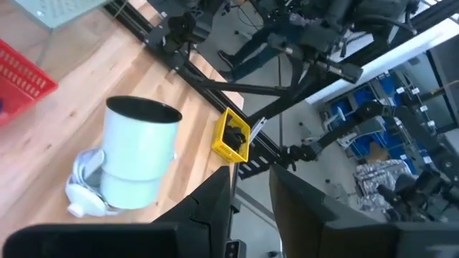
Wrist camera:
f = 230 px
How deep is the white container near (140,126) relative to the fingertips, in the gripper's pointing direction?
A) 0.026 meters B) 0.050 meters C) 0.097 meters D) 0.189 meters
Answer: D) 0.189 meters
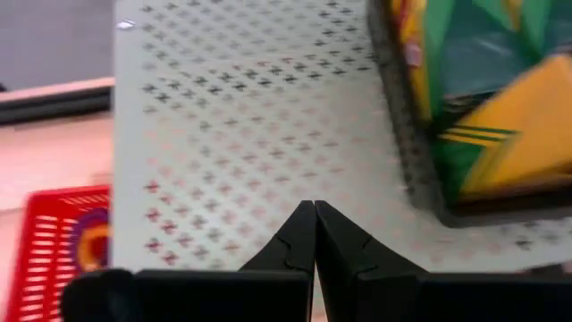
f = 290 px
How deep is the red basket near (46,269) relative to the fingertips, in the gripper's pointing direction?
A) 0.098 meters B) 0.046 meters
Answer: A) 0.098 meters
